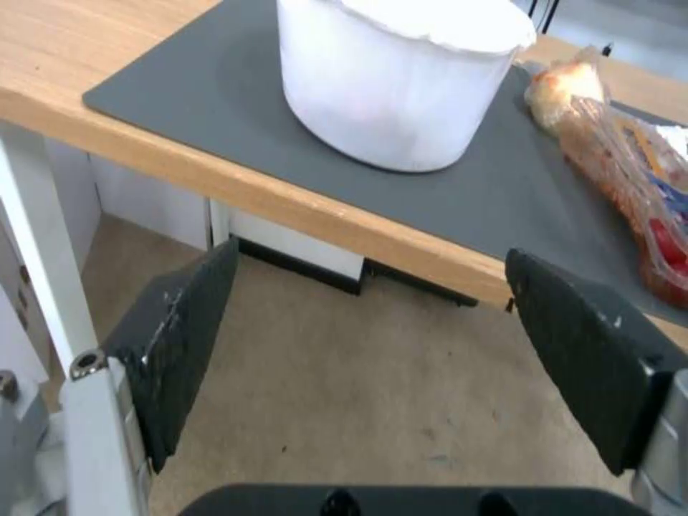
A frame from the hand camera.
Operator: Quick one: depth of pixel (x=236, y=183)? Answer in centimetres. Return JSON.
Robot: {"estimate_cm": 26.1}
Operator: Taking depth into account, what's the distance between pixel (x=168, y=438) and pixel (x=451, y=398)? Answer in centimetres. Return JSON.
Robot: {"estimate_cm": 107.8}
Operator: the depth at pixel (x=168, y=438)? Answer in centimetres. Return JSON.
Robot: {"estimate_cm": 8.3}
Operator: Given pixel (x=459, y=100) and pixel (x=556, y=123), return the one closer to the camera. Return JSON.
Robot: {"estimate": "pixel (x=459, y=100)"}
